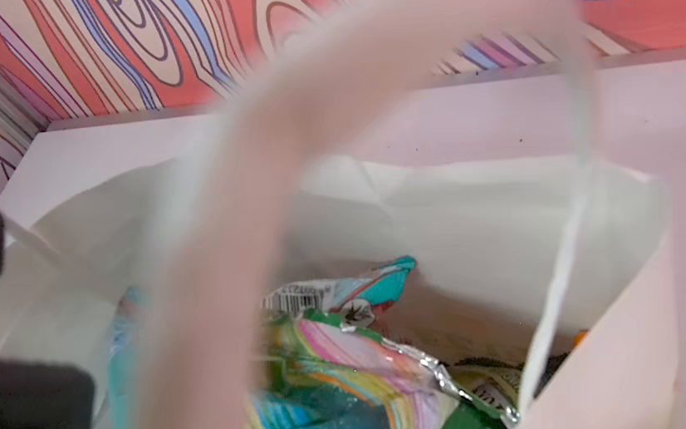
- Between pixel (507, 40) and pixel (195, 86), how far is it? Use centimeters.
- 37.8 cm
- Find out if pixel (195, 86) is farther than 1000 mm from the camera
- no
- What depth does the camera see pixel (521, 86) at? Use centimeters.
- 53.2 cm
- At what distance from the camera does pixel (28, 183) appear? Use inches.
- 29.8 in
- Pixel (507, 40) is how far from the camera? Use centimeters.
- 55.6 cm
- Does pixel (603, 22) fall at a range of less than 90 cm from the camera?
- yes
